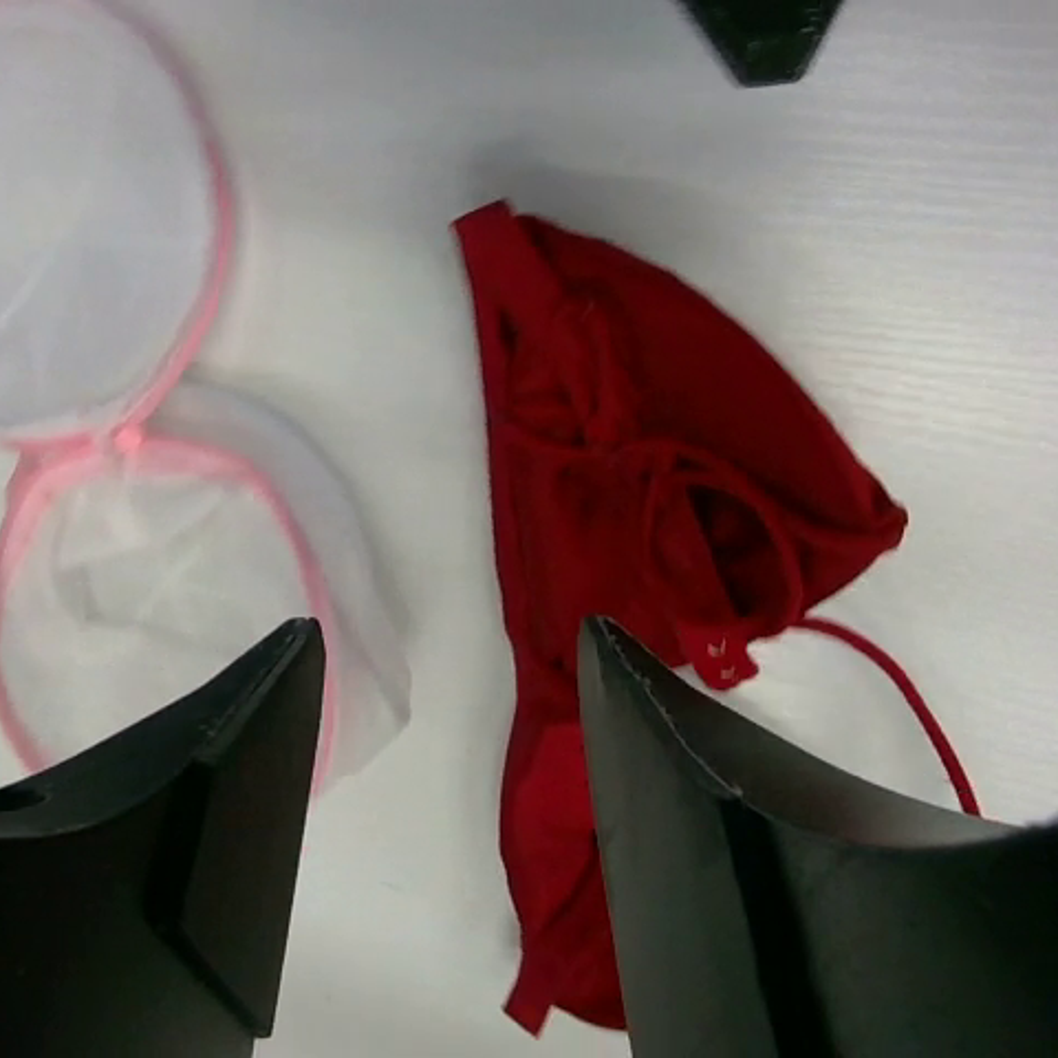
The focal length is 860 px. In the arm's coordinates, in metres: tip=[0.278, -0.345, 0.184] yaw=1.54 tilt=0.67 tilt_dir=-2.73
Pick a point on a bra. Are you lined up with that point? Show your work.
Bra: pixel (651, 472)
Where the gripper would land, going straight down: (594, 472)
Error right in the image ≈ 0.019 m
Error up in the image ≈ 0.003 m
Image right, in the arm's axes = (cos(yaw), sin(yaw)) = (cos(1.54), sin(1.54)) = (0.031, 1.000)
Image up, in the arm's axes = (-sin(yaw), cos(yaw)) = (-1.000, 0.031)
Move = error right × image right + error up × image up = 0.019 × (0.031, 1.000) + 0.003 × (-1.000, 0.031) = (-0.002, 0.019) m
Target = tip + move = (0.278, -0.345) + (-0.002, 0.019) = (0.276, -0.326) m
Length of the move = √((-0.002)² + 0.019²) = 0.019 m
Lined up (within 0.02 m)? 0.019 < 0.02, so yes
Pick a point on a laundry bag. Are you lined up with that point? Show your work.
Laundry bag: pixel (45, 210)
Where the gripper would land, going straight down: (594, 472)
Error right in the image ≈ -0.212 m
Error up in the image ≈ 0.090 m
Image right, in the arm's axes = (cos(yaw), sin(yaw)) = (cos(1.54), sin(1.54)) = (0.031, 1.000)
Image up, in the arm's axes = (-sin(yaw), cos(yaw)) = (-1.000, 0.031)
Move = error right × image right + error up × image up = -0.212 × (0.031, 1.000) + 0.090 × (-1.000, 0.031) = (-0.097, -0.209) m
Target = tip + move = (0.278, -0.345) + (-0.097, -0.209) = (0.181, -0.554) m
Length of the move = √((-0.097)² + (-0.209)²) = 0.230 m
Lined up (within 0.02 m)? 0.230 ≥ 0.02, so no
